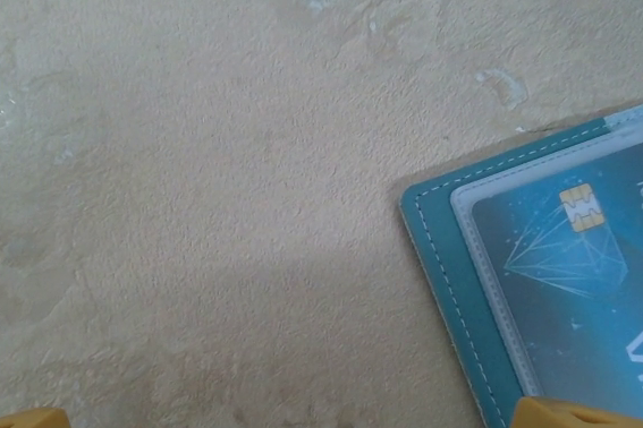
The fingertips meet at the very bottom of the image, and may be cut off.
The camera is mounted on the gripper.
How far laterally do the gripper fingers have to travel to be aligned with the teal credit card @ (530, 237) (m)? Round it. 0.06 metres right.
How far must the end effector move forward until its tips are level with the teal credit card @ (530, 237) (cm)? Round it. About 3 centimetres.
